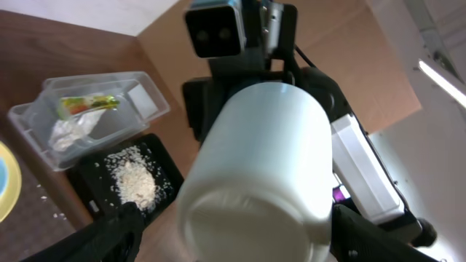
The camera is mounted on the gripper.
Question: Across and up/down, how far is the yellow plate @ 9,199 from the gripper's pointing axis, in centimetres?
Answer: It's 32.0 cm to the left and 16.1 cm down.

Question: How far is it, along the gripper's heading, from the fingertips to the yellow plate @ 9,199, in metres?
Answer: Something like 0.185 m.

